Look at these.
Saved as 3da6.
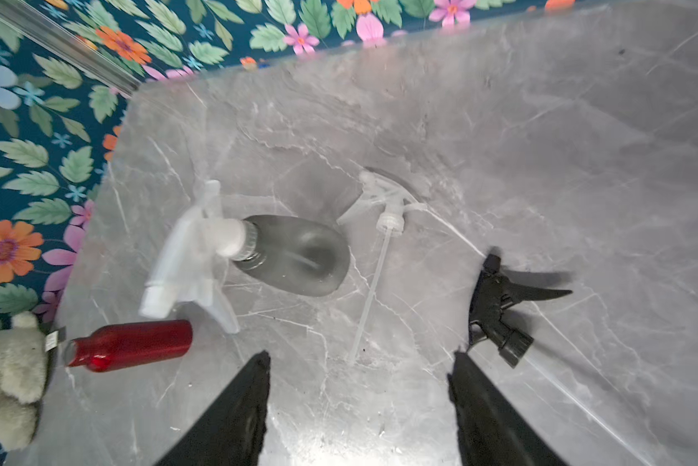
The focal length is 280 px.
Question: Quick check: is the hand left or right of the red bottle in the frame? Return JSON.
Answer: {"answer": "right"}

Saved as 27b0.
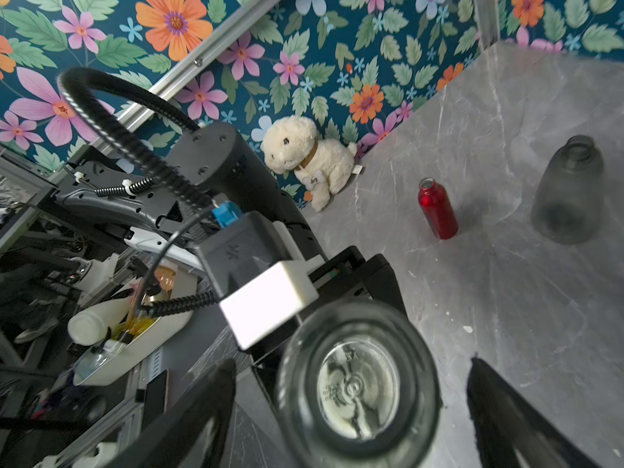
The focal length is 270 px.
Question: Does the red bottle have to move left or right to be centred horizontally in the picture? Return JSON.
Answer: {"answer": "left"}

